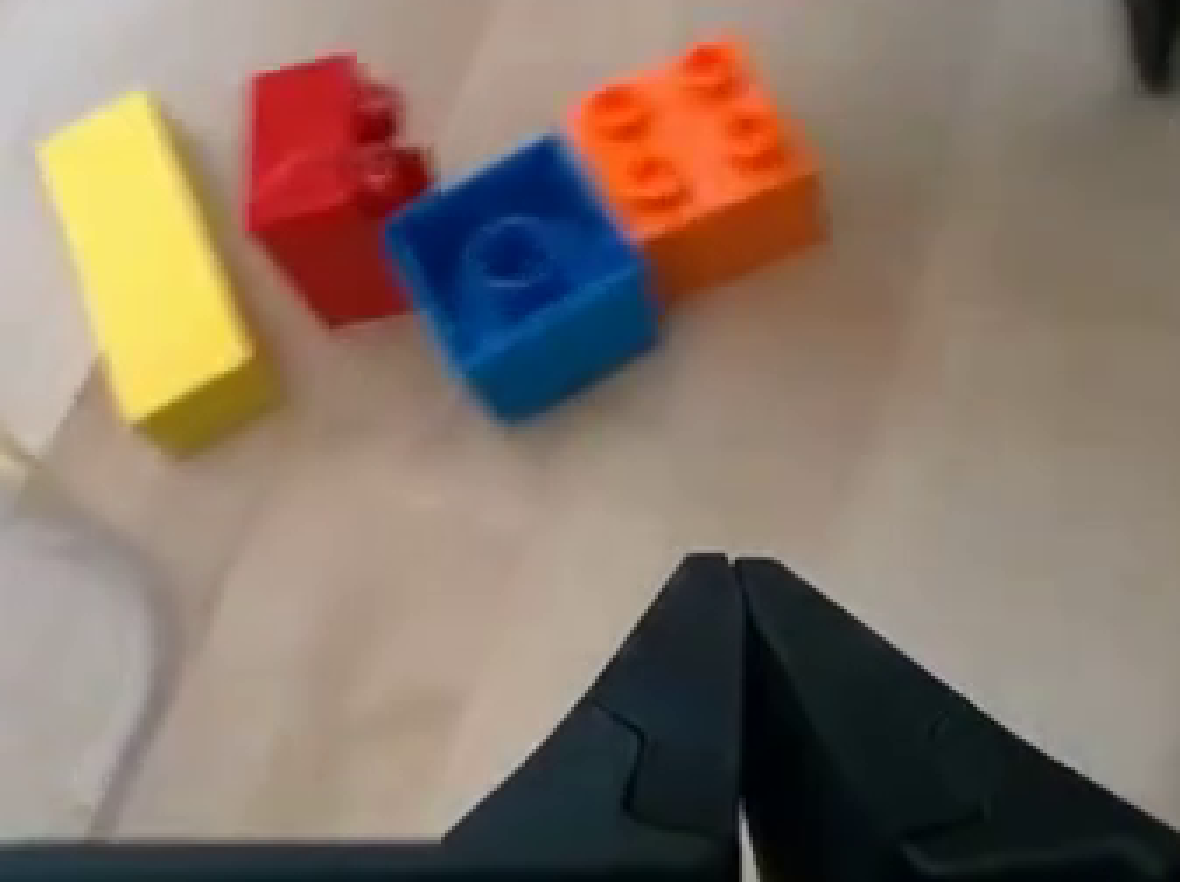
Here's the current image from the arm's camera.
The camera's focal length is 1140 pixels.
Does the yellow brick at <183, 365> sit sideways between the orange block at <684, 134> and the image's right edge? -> no
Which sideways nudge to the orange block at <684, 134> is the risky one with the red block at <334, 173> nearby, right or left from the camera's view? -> left
